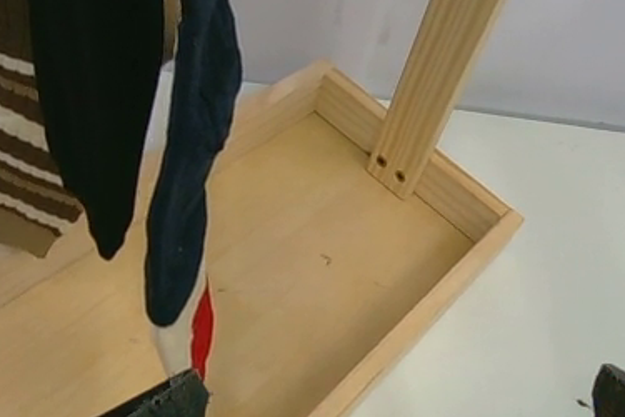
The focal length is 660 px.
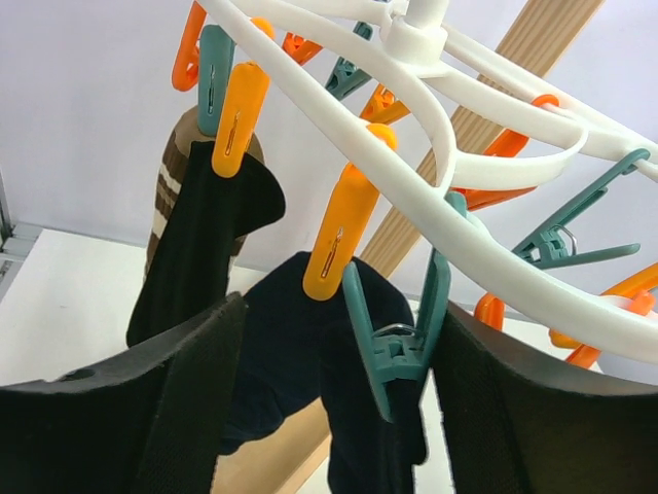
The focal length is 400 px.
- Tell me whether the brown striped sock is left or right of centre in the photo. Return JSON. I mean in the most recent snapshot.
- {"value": "left"}
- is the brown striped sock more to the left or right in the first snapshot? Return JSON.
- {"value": "left"}
